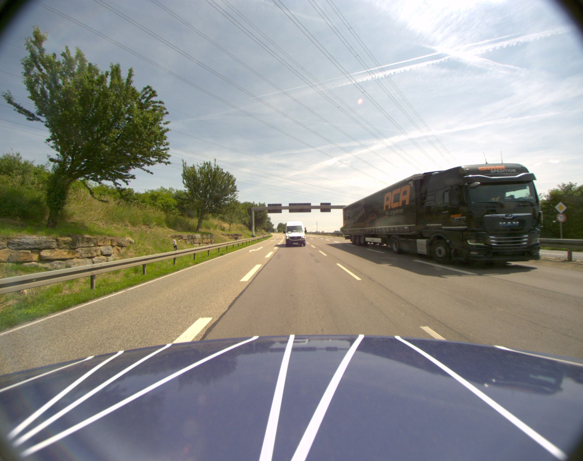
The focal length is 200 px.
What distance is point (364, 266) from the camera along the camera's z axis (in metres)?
9.10

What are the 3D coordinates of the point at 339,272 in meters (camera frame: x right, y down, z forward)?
(1.85, 1.55, 8.06)

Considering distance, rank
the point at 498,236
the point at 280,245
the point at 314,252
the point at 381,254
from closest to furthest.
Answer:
1. the point at 498,236
2. the point at 381,254
3. the point at 314,252
4. the point at 280,245

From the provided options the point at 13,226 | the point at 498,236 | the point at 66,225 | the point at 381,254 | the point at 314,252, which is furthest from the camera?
the point at 314,252

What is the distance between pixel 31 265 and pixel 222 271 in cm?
564

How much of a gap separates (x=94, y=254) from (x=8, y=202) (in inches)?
145

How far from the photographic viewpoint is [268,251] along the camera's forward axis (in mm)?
17090

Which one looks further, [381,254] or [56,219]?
[381,254]

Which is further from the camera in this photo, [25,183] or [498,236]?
[25,183]

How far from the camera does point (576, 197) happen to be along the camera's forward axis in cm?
3026

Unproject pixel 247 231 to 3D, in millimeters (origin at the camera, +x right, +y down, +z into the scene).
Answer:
(-9959, -216, 45040)

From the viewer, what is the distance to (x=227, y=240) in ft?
85.3

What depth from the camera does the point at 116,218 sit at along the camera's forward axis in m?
12.5

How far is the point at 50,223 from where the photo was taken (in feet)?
24.5

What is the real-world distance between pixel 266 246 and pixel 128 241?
12.7 meters

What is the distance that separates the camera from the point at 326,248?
1843 centimetres

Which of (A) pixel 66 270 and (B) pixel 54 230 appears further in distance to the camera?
(B) pixel 54 230

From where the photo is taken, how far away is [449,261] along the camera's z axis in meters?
7.65

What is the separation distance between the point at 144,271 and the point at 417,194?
13.1m

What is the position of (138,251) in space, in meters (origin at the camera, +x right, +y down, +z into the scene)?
(-8.37, 1.01, 11.10)

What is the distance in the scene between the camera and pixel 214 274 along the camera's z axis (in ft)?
26.9

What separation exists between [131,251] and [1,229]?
14.2ft

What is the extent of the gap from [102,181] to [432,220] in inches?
514
